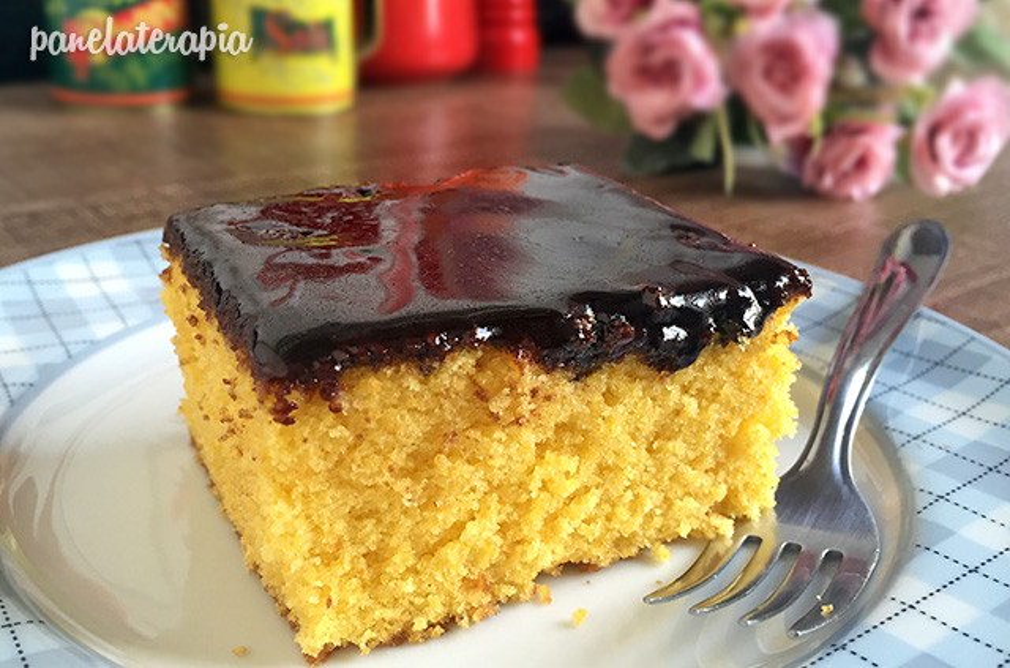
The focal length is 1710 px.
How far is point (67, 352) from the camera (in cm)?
34.0
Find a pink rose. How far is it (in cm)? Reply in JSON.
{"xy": [786, 71], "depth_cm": 42.1}
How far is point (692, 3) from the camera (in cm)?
42.5
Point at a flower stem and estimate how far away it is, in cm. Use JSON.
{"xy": [726, 149], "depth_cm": 44.5}
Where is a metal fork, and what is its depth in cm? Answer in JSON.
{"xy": [824, 471], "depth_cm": 31.0}
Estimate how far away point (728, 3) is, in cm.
42.4
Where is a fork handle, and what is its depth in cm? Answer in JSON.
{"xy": [873, 337], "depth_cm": 32.9}
